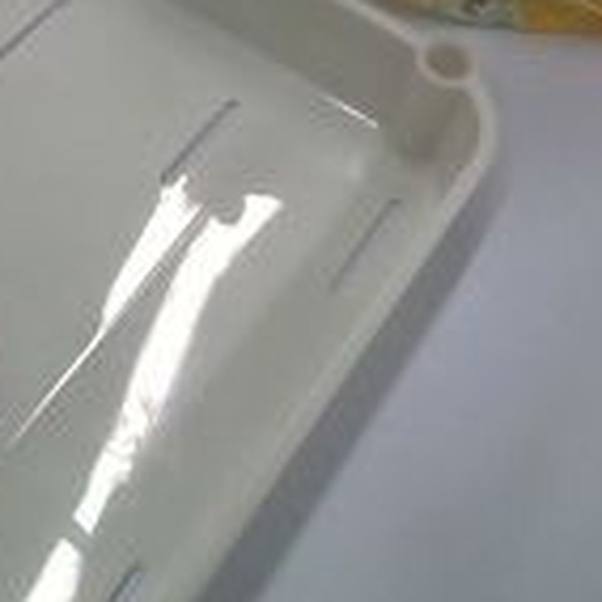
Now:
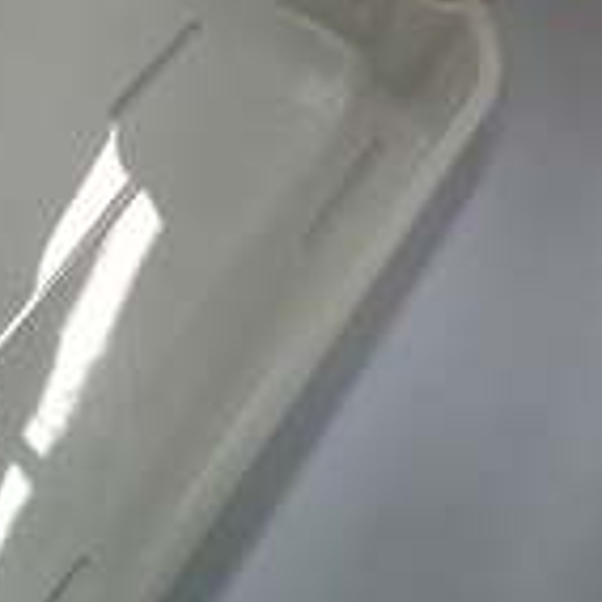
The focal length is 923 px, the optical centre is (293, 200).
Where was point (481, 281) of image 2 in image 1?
[489, 323]
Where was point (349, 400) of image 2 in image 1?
[371, 427]
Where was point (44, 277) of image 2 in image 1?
[106, 319]
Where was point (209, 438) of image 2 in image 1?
[248, 461]
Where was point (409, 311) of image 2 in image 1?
[424, 349]
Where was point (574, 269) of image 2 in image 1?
[574, 311]
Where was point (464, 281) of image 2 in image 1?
[473, 323]
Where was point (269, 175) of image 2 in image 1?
[299, 231]
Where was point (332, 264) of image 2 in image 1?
[355, 309]
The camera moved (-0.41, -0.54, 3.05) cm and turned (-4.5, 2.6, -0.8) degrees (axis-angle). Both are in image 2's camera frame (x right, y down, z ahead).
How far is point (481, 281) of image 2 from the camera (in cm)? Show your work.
Same point in image 1: (489, 323)
Lens distortion: small
Without the rotation = (489, 323) rotated by (4.5, -2.6, 0.8) degrees = (443, 251)
Parallax in x = 443 - 481 = -38 px
Pixels from centre = 443 - 293 = 150 px
Depth = (focal length * move right - pixels from centre * move ahead) / parallax = (923 * (-0.41) - 150 * 3.05) / (-38) = (-378.43 - 457.5) / (-38) = -835.93 / (-38) = 22.0 cm
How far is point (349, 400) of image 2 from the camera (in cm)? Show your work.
Same point in image 1: (371, 427)
Lens distortion: small
Without the rotation = (371, 427) rotated by (4.5, -2.6, 0.8) degrees = (325, 352)
Parallax in y = 352 - 400 = -48 px
Pixels from centre = 352 - 200 = 152 px
Depth = (focal length * move down - pixels from centre * move ahead) / parallax = (923 * (-0.54) - 152 * 3.05) / (-48) = (-498.42 - 463.6) / (-48) = -962.02 / (-48) = 20.0 cm
